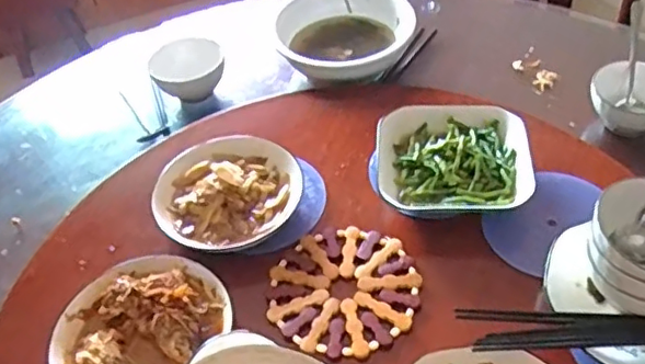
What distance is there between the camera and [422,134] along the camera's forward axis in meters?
0.82

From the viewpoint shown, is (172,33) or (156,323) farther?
(172,33)

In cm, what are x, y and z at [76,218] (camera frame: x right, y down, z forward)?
(-30.1, 4.5, 81.7)

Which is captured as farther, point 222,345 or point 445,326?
point 445,326

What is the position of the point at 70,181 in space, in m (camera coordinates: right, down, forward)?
(-0.347, -0.001, 0.922)

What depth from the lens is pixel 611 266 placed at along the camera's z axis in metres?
0.58

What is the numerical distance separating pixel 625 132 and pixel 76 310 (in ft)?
2.37

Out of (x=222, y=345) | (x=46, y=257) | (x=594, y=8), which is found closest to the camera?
(x=222, y=345)

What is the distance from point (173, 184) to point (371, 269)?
270 millimetres

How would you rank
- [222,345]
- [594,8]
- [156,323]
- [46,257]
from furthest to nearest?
1. [594,8]
2. [46,257]
3. [156,323]
4. [222,345]

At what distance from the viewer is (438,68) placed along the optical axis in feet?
3.38

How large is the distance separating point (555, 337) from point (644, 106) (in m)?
0.43

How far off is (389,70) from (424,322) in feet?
1.58

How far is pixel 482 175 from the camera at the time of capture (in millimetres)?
755

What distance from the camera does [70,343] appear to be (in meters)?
0.66

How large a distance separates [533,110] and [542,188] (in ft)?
0.72

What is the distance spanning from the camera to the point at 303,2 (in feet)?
3.50

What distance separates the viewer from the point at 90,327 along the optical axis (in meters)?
0.67

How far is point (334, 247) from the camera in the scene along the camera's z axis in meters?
0.74

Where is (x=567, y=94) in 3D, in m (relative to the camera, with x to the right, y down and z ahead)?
(0.365, -0.130, 0.968)

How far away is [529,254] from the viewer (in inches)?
28.07

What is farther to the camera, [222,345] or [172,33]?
[172,33]

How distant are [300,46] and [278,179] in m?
0.32
